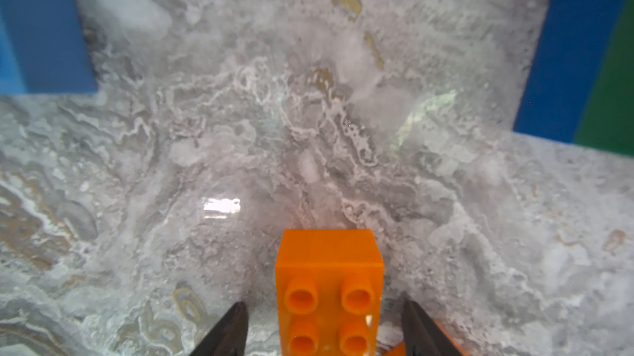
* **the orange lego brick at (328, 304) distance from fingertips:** 3 centimetres
